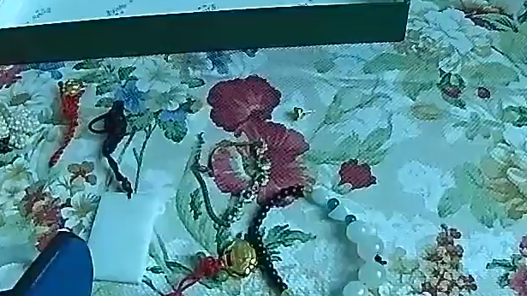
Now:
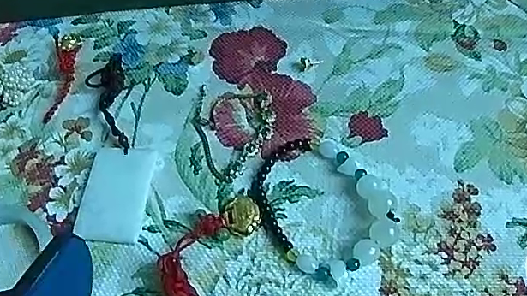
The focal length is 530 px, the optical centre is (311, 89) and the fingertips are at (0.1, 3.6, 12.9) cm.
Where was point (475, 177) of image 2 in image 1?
[457, 221]
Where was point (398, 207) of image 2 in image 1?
[385, 250]
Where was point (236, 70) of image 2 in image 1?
[233, 118]
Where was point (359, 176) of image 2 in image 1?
[349, 222]
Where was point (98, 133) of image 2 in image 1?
[102, 178]
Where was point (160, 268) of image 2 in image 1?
out of view
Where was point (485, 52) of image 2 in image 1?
[469, 100]
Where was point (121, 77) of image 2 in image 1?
[123, 123]
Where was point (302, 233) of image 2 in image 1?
[296, 275]
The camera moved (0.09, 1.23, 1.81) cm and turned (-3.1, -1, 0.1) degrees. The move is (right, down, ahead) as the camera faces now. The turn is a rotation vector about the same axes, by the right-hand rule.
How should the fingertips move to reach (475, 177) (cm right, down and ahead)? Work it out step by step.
Same point in image 1: (457, 221)
Lens distortion: too large to triangulate
Depth ≈ 26.2 cm
Right of the camera ≈ 8.4 cm
Down from the camera ≈ 4.6 cm
From the fingertips = (right, down, depth) - fingertips = (8.4, 4.6, 26.2) - (0.1, 3.6, 12.9) = (8.3, 1.0, 13.3) cm
Between the fingers? no
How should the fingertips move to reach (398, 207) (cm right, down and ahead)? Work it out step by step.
Same point in image 1: (385, 250)
Lens distortion: too large to triangulate
Depth ≈ 25.1 cm
Right of the camera = (x - centre x) * depth / focal length = (398 - 311) * 25.1 / 530 = 4.1 cm
Down from the camera = (y - centre y) * depth / focal length = (207 - 89) * 25.1 / 530 = 5.6 cm
From the fingertips = (right, down, depth) - fingertips = (4.1, 5.6, 25.1) - (0.1, 3.6, 12.9) = (4.0, 2.0, 12.2) cm
Between the fingers? no
